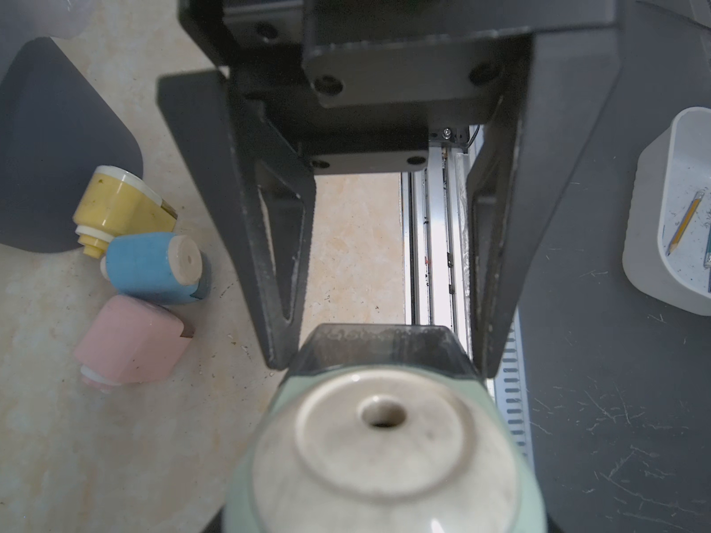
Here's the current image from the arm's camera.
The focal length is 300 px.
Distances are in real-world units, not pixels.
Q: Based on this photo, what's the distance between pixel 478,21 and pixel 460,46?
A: about 0.5 cm
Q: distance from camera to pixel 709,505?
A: about 30.7 cm
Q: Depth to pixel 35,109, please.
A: about 26.1 cm
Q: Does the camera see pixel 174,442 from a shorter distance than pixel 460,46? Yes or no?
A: no
